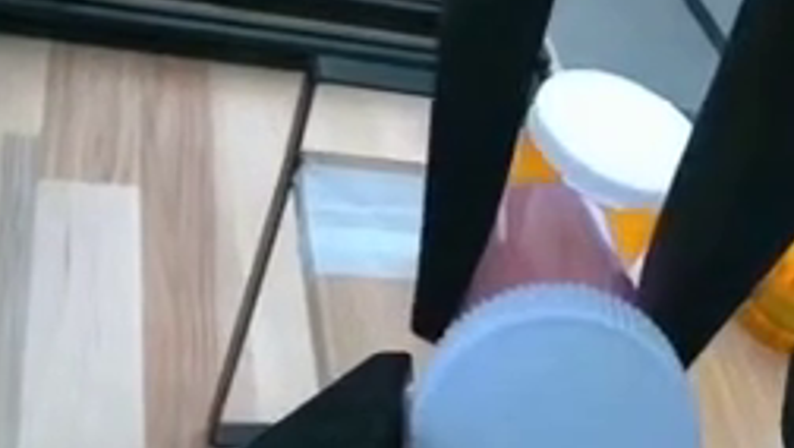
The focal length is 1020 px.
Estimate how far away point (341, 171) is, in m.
0.303
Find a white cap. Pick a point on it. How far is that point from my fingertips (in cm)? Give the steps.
Where the fingertips would meet: pixel (606, 392), depth ~ 10.9 cm
White cap: pixel (549, 414), depth ~ 9.3 cm
Forward = object depth - fingertip depth = 9.3 - 10.9 = -1.6 cm
Right of the fingertips ~ -0.7 cm
Down from the fingertips ~ -0.1 cm
Distance = sqrt(forward**2 + right**2 + down**2) = sqrt((-1.6)**2 + (-0.7)**2 + (-0.1)**2) = 1.7 cm
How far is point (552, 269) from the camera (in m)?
0.109
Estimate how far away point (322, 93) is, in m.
0.574
